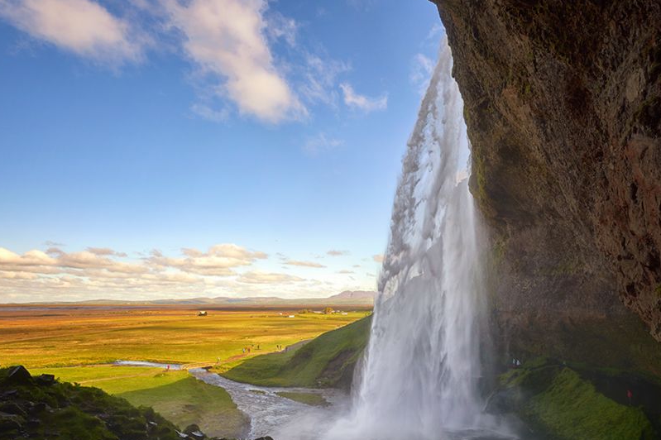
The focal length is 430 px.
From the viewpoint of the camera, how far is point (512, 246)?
103 feet

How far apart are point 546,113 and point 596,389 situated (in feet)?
80.4

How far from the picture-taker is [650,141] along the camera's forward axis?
40.9 feet

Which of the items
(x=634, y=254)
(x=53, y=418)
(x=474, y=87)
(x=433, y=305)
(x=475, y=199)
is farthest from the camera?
(x=433, y=305)

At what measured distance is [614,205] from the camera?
16184mm

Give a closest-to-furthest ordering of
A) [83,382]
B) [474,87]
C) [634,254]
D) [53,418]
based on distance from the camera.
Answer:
[634,254] < [53,418] < [474,87] < [83,382]

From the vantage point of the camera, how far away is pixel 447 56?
47.0 m

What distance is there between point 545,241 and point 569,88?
1539 centimetres

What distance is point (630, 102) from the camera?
13144mm

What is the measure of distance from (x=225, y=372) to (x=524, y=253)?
45.8 metres

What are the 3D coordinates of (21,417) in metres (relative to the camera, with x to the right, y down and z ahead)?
(-12.93, 8.43, 19.13)

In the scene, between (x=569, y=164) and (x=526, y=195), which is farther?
(x=526, y=195)

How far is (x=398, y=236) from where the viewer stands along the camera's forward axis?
1912 inches

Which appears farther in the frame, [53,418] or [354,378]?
[354,378]

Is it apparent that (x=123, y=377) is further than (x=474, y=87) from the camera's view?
Yes

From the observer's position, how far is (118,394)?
43.5 m

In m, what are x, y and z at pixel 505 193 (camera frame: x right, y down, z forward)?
(11.90, -1.79, 27.62)

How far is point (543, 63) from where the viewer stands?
15815mm

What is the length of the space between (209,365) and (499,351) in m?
45.6

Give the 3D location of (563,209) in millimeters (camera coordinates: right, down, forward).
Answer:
(13074, -574, 22444)

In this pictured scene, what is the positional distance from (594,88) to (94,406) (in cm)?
2644

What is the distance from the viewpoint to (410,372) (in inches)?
1579

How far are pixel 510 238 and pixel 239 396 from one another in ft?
110
